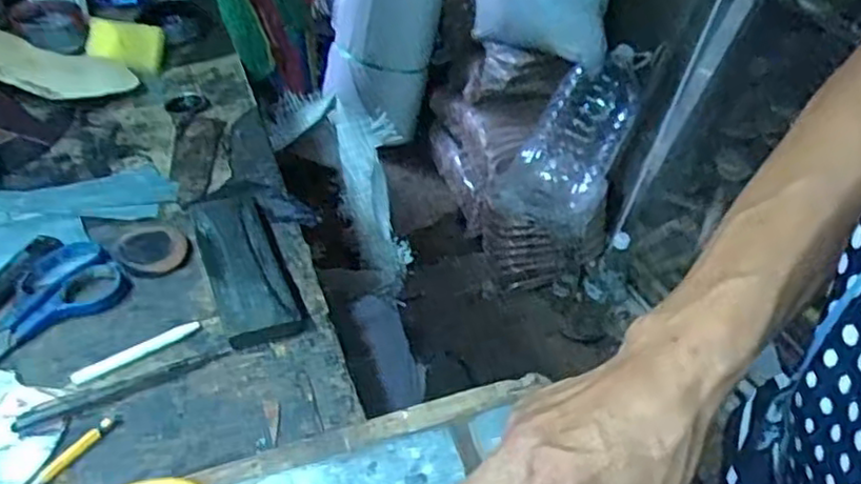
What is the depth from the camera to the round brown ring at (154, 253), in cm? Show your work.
Opposite edges: (109, 250), (190, 250)
Real size across the line of sight ≈ 6.3 cm
Size in the image = 190 - 109 = 81 px
Focal length ≈ 710 px
Depth = focal length · real size / size in the image = 710 · 6.3 / 81 = 55.2 cm
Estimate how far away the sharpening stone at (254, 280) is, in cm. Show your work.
Opposite edges: (227, 195), (269, 341)
Real size across the line of sight ≈ 11.7 cm
Size in the image = √((269 - 227)² + (341 - 195)²) = 152 px
Depth = focal length · real size / size in the image = 710 · 11.7 / 152 = 54.7 cm
